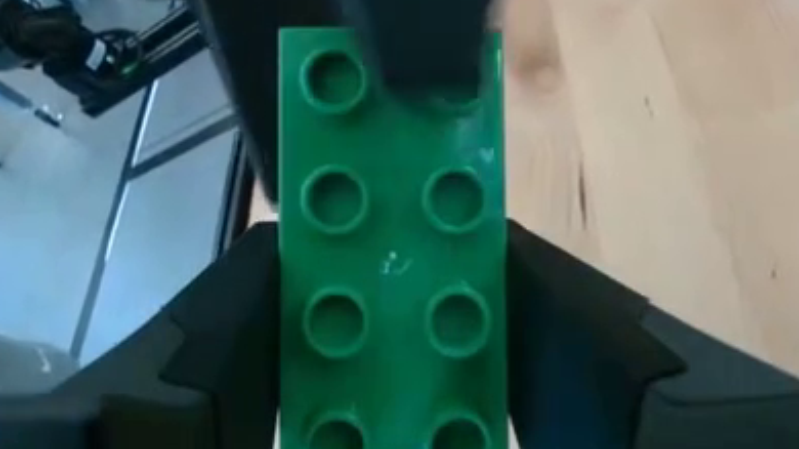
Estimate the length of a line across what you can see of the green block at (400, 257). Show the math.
Real size ≈ 3.1 cm
Edges: (281, 259), (505, 257)
Size in pixels = sqrt((505 - 281)^2 + (259 - 257)^2) = 224 px
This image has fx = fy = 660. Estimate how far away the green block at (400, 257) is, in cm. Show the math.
Distance = focal length * real size / size in pixels = 660 * 3.1 / 224 = 9.1 cm
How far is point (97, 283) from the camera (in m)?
2.154
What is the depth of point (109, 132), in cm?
271.6
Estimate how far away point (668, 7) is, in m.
0.316
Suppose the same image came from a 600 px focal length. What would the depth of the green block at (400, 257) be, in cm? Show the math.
Distance = focal length * real size / size in pixels = 600 * 3.1 / 224 = 8.3 cm
